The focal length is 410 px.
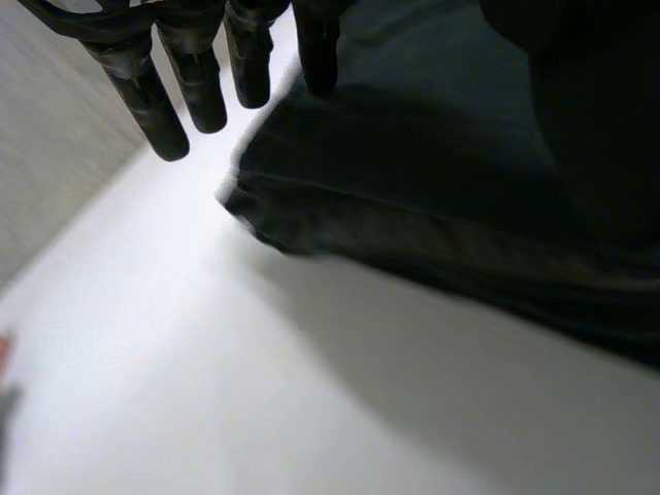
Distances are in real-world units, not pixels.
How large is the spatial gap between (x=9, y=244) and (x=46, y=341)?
27.5cm

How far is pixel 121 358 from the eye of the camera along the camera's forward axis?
24.1cm

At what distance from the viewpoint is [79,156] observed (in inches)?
20.83

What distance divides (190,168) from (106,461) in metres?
0.268

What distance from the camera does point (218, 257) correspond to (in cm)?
24.9

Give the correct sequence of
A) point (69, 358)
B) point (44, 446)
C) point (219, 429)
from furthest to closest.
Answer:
point (69, 358)
point (44, 446)
point (219, 429)

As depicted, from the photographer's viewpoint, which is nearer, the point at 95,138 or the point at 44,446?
the point at 44,446

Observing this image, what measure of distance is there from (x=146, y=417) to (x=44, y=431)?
94mm

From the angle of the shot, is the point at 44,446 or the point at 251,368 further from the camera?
the point at 44,446

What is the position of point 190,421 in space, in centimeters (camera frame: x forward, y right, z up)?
(17.7, -6.2, -7.5)

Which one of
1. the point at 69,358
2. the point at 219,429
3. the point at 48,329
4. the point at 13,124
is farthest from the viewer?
the point at 13,124

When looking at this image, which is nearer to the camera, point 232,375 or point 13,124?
point 232,375

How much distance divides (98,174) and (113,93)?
0.362 ft

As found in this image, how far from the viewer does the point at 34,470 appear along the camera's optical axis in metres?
0.217

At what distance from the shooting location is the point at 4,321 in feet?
1.417

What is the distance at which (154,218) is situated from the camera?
0.358 metres

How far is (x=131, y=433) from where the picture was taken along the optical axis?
0.193 m

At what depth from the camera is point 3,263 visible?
51.2 cm

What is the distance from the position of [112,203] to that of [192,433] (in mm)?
393

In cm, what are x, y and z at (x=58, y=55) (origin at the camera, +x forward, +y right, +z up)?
(48.8, -33.2, 23.8)

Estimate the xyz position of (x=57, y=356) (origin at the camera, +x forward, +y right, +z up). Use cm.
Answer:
(29.3, -20.0, -7.7)

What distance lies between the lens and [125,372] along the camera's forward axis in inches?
8.96

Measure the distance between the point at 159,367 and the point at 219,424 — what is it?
0.065 m
